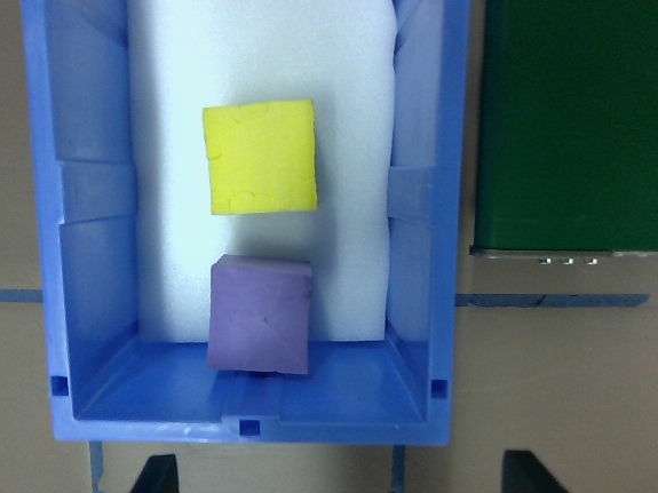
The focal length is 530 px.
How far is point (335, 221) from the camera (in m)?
0.35
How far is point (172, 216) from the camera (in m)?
0.35
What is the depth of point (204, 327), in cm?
36.4
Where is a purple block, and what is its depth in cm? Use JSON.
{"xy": [260, 296], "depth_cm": 30.4}
